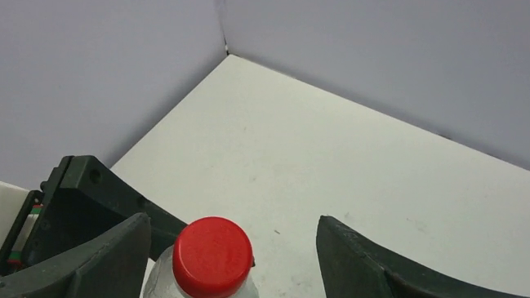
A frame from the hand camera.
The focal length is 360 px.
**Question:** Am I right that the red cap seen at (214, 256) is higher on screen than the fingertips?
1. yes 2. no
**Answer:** 2

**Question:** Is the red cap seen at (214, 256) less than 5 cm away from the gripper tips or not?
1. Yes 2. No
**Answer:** 1

